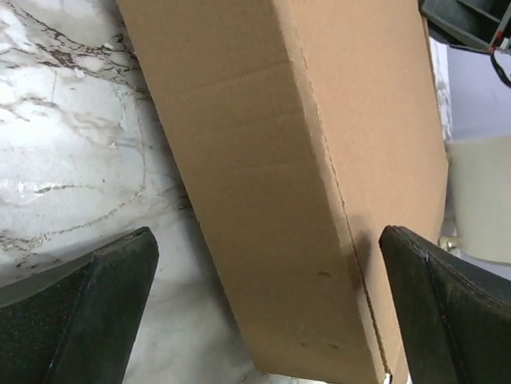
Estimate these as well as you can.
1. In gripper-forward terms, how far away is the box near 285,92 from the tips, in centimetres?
roughly 1.5 cm
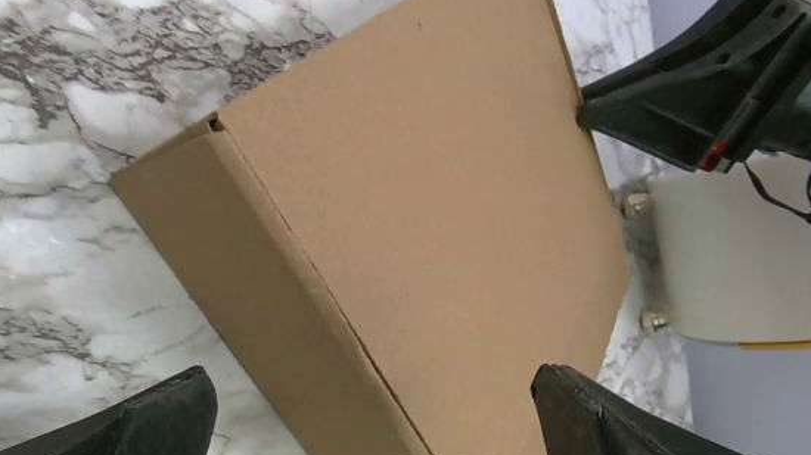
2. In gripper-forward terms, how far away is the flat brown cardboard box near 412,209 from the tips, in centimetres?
roughly 8.1 cm
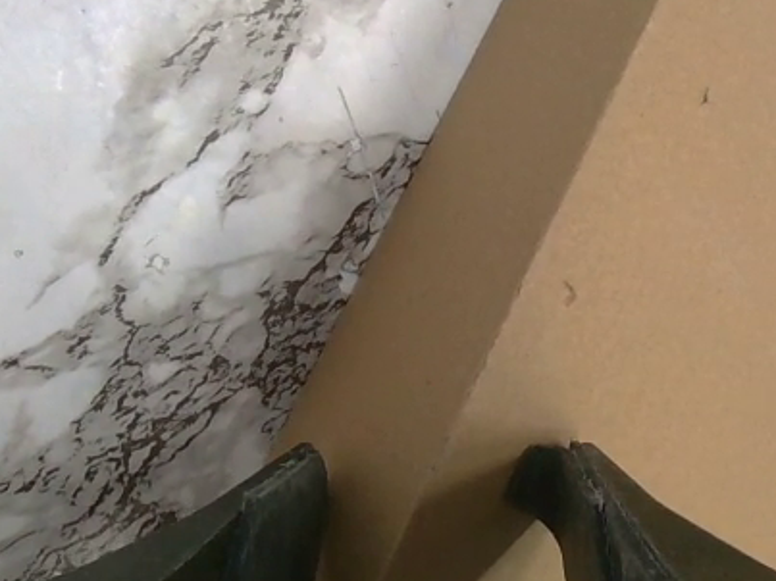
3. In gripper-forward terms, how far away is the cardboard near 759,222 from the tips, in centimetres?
roughly 5.6 cm
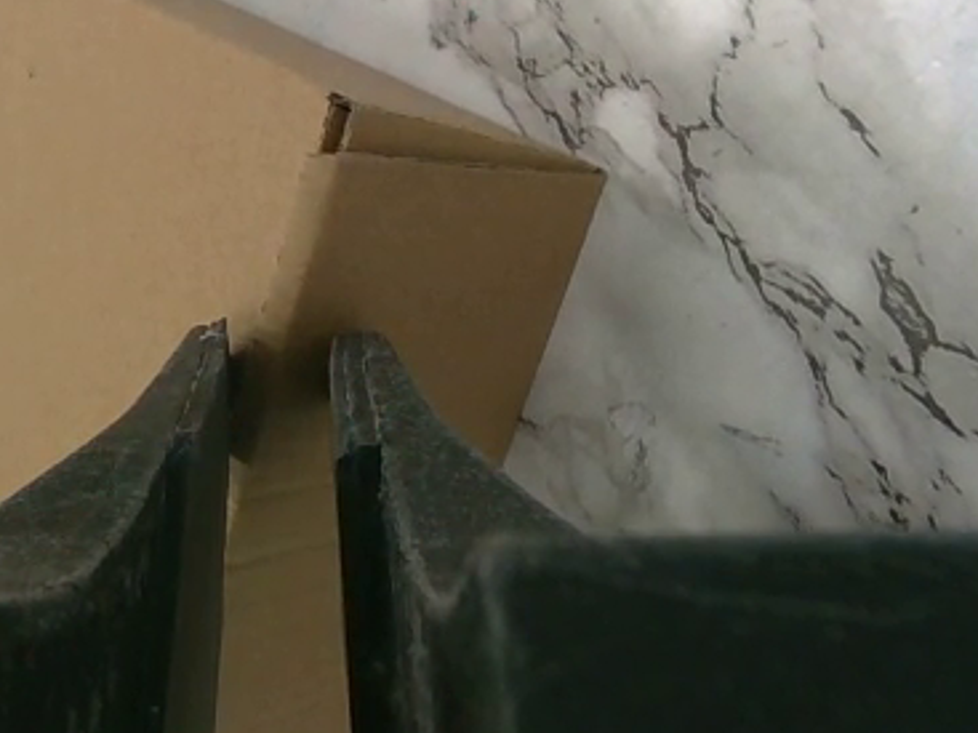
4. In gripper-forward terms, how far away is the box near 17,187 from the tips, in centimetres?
roughly 5.6 cm
